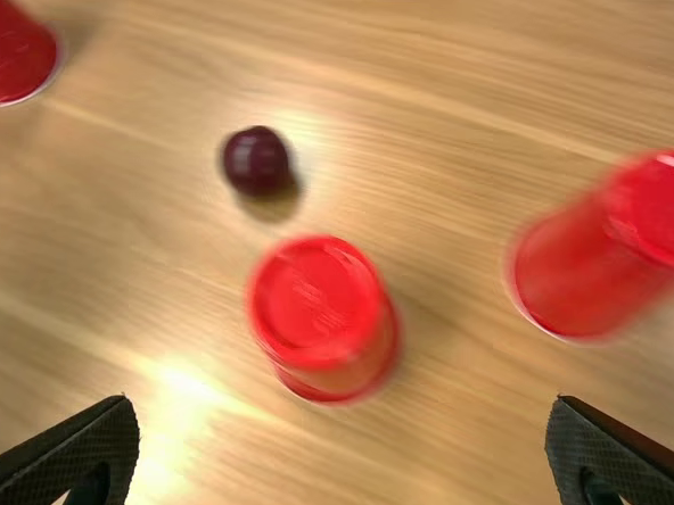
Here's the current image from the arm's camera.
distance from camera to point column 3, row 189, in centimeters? about 36.5 cm
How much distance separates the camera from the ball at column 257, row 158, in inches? about 12.2 in
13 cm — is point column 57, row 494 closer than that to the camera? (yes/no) yes
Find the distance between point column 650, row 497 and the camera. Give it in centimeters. about 6.2 cm
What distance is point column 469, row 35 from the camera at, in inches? about 15.0 in
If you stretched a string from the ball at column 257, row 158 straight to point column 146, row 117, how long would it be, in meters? about 0.137 m
